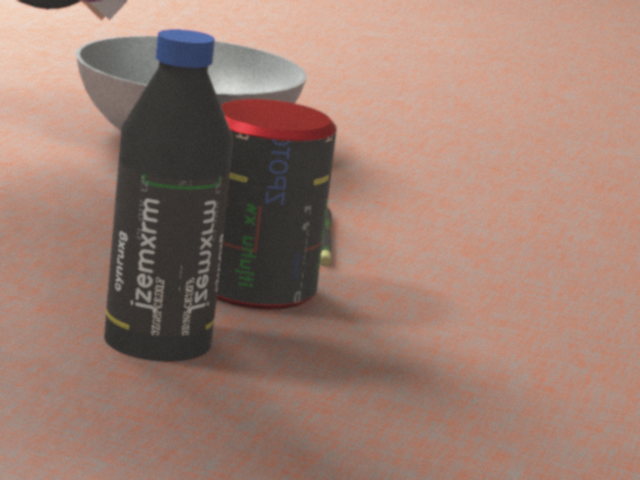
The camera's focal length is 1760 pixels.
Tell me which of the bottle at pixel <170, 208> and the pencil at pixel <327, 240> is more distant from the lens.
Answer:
the pencil
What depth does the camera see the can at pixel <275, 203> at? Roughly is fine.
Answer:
~1.01 m
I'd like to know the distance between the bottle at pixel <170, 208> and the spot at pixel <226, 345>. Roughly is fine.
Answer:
~0.10 m
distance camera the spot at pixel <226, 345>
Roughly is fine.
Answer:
~0.98 m
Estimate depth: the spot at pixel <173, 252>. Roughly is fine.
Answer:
~0.93 m
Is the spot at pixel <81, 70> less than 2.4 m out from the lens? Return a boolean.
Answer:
true
